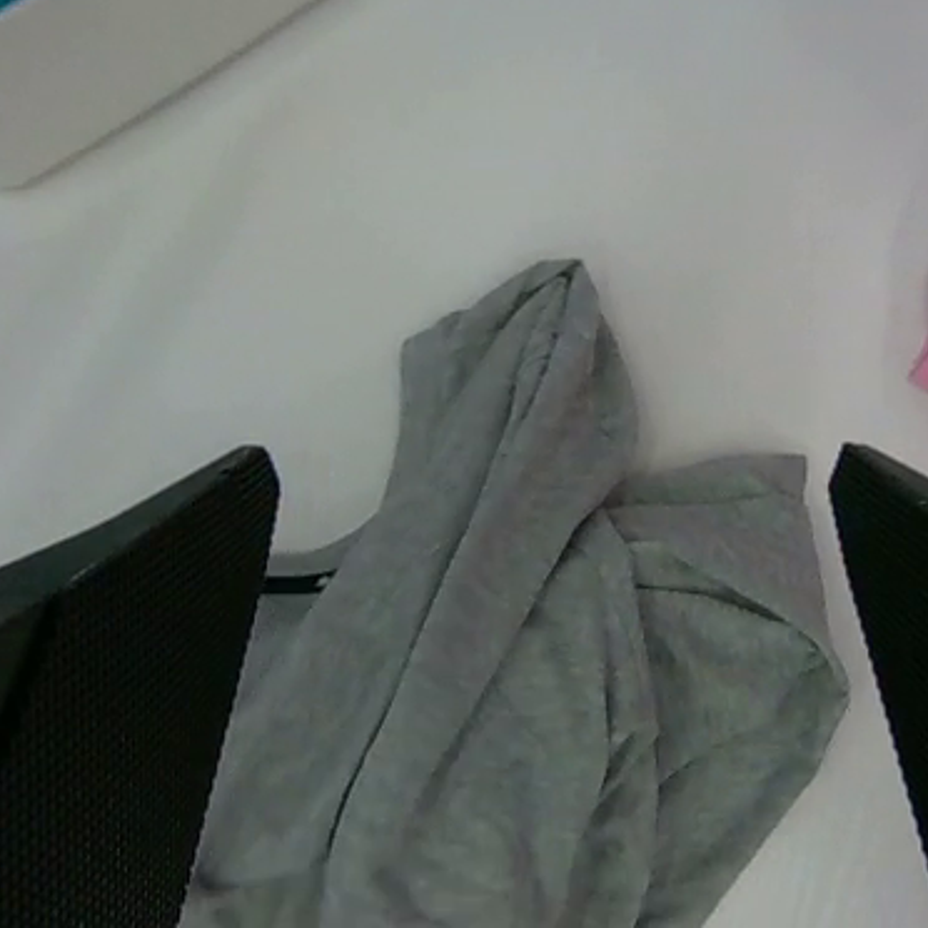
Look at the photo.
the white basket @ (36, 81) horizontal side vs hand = left
